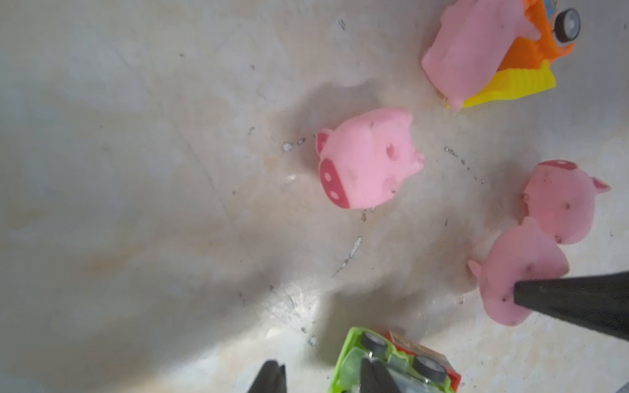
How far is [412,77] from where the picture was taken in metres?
0.138

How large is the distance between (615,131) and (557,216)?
108mm

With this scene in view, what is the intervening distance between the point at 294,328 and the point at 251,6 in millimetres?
116

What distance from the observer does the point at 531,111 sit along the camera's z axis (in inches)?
6.88

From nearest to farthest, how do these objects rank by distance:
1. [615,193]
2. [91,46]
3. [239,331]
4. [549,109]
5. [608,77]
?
[91,46] → [239,331] → [549,109] → [608,77] → [615,193]

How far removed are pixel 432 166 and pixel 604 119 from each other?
5.99 inches

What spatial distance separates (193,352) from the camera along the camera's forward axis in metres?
0.112

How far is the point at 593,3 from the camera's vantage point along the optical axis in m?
0.187

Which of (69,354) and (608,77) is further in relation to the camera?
(608,77)

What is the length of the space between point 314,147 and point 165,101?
0.055 meters

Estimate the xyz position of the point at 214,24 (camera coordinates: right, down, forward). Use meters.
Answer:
(-0.034, -0.054, 0.101)

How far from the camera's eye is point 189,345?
0.365ft

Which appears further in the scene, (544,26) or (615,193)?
(615,193)

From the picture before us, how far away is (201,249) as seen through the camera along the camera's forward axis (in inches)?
4.28

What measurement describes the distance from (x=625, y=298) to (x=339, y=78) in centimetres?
12.3

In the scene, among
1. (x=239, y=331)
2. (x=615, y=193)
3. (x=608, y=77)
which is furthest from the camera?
(x=615, y=193)

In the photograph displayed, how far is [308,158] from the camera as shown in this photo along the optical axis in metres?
0.122

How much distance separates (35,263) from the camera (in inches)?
3.51

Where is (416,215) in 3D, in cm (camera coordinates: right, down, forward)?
(4.9, 0.8, 14.9)

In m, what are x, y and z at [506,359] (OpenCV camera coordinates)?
(0.118, 0.094, 0.194)

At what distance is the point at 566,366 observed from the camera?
226mm

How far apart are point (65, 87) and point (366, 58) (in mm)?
105
